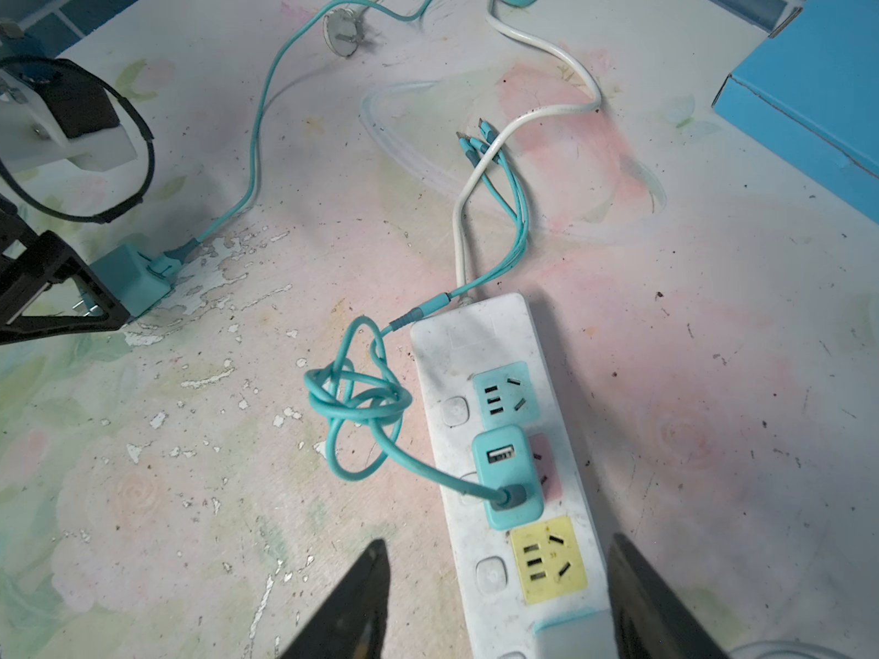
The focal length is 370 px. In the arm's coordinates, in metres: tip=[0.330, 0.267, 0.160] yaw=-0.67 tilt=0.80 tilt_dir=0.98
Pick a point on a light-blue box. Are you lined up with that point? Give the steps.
Light-blue box: at (878, 101)
Where the gripper would land if lowered straight down: (504, 522)
Offset right in the image ~ 0.261 m
Offset up in the image ~ 0.252 m
Image right, in the arm's axes = (cos(yaw), sin(yaw)) = (cos(-0.67), sin(-0.67)) = (0.784, -0.621)
Image up, in the arm's axes = (-sin(yaw), cos(yaw)) = (0.621, 0.784)
Move = offset right * image right + offset up * image up = 0.261 * (0.784, -0.621) + 0.252 * (0.621, 0.784) = (0.361, 0.035) m
New position = tip + move = (0.330, 0.267) + (0.361, 0.035) = (0.691, 0.302) m
Distance to move = sqrt(0.361**2 + 0.035**2) = 0.363 m
Lined up (within 0.02 m)? 0.363 >= 0.02, so no
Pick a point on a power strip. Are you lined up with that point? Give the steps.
Power strip: at (530, 570)
Where the gripper would land if lowered straight down: (504, 522)
Offset right in the image ~ 0.011 m
Offset up in the image ~ -0.026 m
Image right, in the arm's axes = (cos(yaw), sin(yaw)) = (cos(-0.67), sin(-0.67)) = (0.784, -0.621)
Image up, in the arm's axes = (-sin(yaw), cos(yaw)) = (0.621, 0.784)
Move = offset right * image right + offset up * image up = 0.011 * (0.784, -0.621) + (-0.026) * (0.621, 0.784) = (-0.008, -0.027) m
New position = tip + move = (0.330, 0.267) + (-0.008, -0.027) = (0.322, 0.240) m
Distance to move = sqrt((-0.008)**2 + (-0.027)**2) = 0.028 m
Lined up (within 0.02 m)? 0.028 >= 0.02, so no
